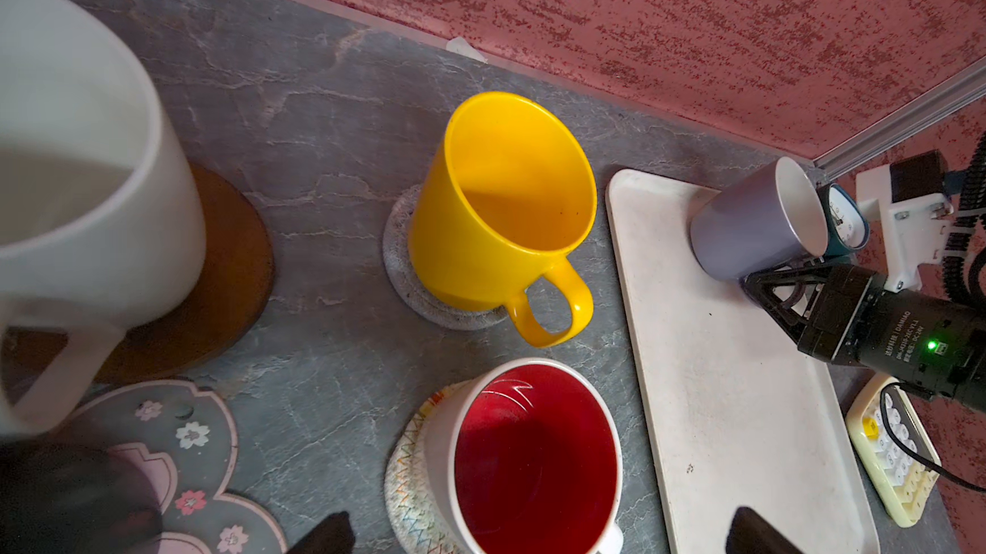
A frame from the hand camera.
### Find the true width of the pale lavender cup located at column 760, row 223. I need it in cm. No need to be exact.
Approx. 8 centimetres

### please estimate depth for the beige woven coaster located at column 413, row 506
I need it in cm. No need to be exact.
Approx. 21 centimetres

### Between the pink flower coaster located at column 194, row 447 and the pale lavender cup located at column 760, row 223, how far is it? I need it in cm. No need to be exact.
Approx. 40 centimetres

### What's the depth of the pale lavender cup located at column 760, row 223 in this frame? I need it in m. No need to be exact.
Approx. 0.33 metres

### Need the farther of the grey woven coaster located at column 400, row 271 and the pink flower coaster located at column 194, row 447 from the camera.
The grey woven coaster

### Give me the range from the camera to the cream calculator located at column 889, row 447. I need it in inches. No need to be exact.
Approx. 17 inches

